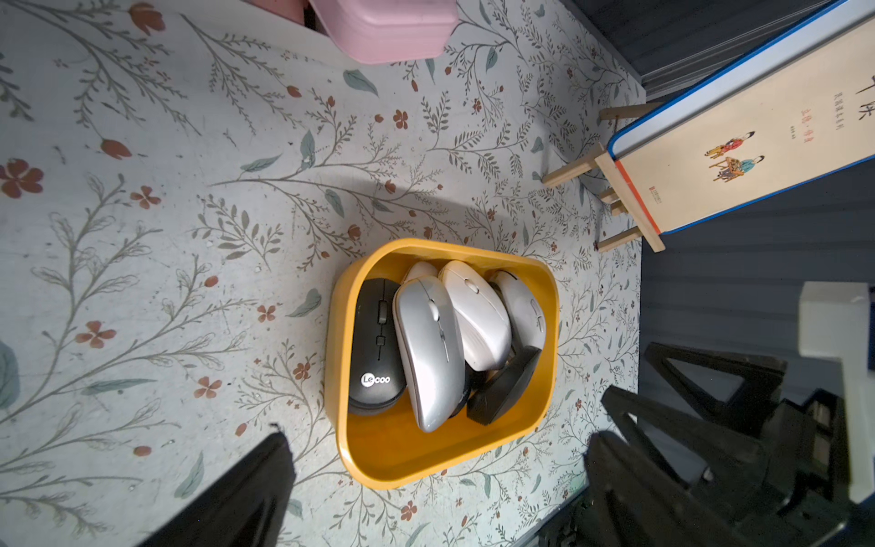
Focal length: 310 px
Query: How long is the mice seen at [426, 325], as best you can tell in mm? Leave out the unit.
Result: 103
Query: Between the mice seen at [426, 325] and the storage box seen at [372, 445], what's the distance in mm? Leave out the unit.
Result: 106
